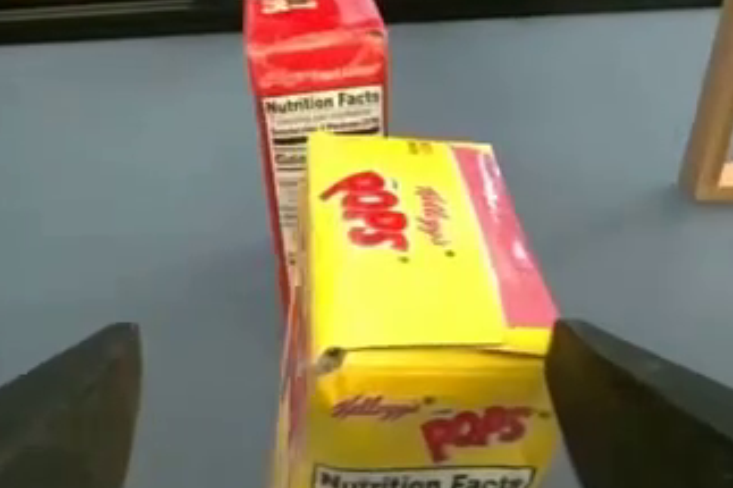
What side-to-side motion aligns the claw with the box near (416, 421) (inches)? right 0.3 inches
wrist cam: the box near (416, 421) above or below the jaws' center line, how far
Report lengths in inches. down 0.3 inches
